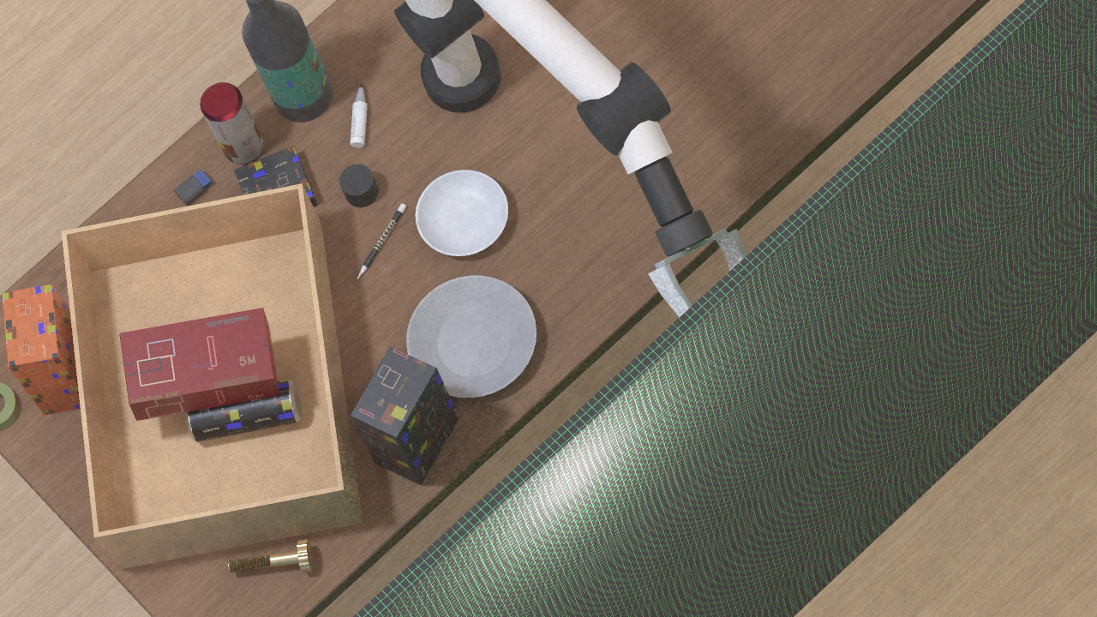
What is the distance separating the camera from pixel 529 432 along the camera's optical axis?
5.247 metres

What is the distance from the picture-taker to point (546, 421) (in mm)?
5249

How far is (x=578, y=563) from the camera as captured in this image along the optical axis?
14.121 feet

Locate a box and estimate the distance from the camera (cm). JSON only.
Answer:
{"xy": [404, 416], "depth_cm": 425.9}

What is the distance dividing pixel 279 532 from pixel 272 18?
61.5cm

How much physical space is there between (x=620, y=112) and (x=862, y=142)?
1.218 m

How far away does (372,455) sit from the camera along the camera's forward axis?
14.400ft

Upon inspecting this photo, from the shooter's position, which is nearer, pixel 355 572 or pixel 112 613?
pixel 355 572

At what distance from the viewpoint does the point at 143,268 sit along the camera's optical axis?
14.957ft

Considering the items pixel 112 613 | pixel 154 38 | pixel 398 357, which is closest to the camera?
pixel 398 357

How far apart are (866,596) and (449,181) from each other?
964mm

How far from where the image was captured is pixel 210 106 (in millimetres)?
4483

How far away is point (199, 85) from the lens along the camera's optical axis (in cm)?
553.3

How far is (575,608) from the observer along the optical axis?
440.7 cm

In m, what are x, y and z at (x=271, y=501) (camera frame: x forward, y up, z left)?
(4.291, -0.226, 0.324)

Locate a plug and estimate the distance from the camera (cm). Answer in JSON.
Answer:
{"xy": [193, 187], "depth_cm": 457.8}

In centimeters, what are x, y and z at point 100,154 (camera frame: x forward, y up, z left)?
(551.1, 23.1, 67.2)

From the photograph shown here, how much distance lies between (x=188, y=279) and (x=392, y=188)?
277mm
